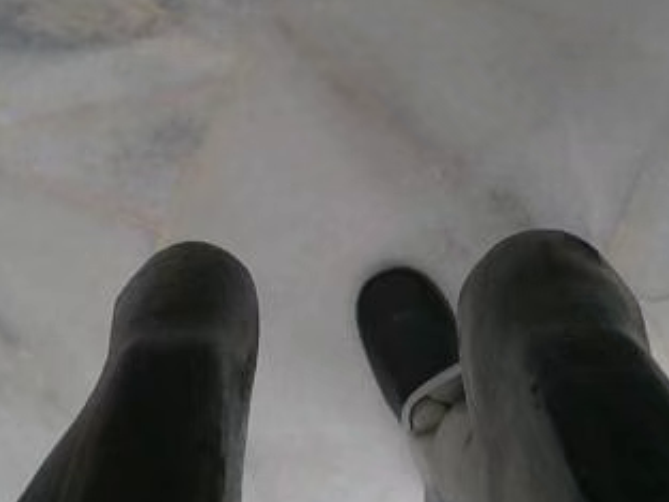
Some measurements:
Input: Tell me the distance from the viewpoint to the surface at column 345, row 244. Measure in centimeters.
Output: It's about 61.7 cm away.
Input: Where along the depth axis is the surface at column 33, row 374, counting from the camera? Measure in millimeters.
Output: Approximately 644 mm.
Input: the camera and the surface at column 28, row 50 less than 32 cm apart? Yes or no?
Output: no
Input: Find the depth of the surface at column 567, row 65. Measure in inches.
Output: Estimated at 23.4 in.
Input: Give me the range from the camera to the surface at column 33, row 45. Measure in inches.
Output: Roughly 24.6 in from the viewpoint.
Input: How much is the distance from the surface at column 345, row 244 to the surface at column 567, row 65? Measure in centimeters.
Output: Looks like 19.6 cm.
